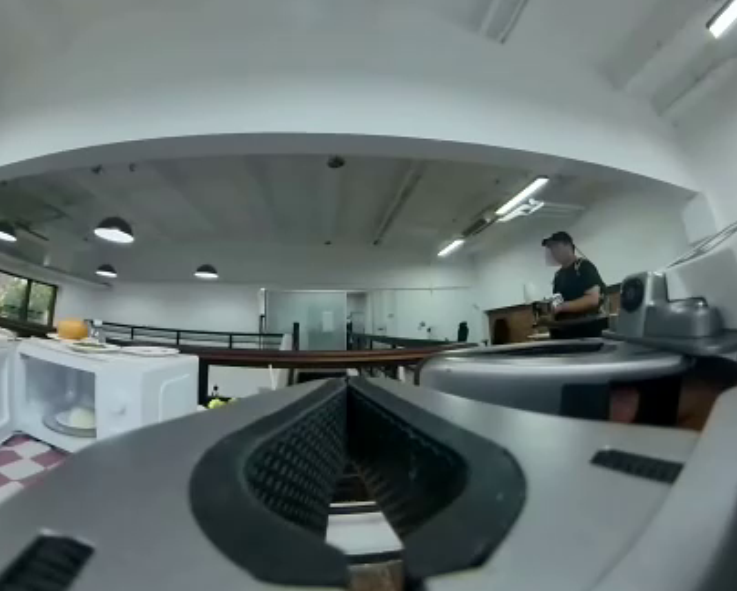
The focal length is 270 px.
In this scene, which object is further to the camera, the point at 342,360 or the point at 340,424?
the point at 342,360

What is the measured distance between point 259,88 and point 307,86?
0.982 feet

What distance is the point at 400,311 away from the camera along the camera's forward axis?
5.628m

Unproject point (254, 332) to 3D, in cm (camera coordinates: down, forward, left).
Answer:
(85.3, 559.9, 238.6)

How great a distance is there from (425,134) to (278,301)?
5069 mm

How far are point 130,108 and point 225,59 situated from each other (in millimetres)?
744

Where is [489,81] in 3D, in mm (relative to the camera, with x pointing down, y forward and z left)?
(-1499, 1546, -934)

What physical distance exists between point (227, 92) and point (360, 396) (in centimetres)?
190.2

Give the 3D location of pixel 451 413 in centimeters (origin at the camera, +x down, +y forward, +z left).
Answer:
(3.6, 8.1, -2.5)

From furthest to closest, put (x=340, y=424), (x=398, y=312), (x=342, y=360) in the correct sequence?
(x=398, y=312) > (x=342, y=360) > (x=340, y=424)

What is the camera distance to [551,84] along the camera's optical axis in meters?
1.655

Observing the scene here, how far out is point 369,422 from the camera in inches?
4.03

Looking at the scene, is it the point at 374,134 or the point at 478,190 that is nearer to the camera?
the point at 374,134

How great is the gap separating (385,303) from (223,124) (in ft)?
15.247

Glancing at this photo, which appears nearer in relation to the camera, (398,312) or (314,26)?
(314,26)

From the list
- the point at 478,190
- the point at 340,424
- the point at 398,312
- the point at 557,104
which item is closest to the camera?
the point at 340,424

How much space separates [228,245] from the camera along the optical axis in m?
5.197

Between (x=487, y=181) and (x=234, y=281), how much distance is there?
506.7 cm

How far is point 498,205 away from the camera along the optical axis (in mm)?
3917

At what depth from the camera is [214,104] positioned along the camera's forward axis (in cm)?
123.0

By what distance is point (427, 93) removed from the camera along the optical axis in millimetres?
1446

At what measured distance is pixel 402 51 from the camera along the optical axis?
1448 mm

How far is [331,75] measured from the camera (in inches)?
53.24
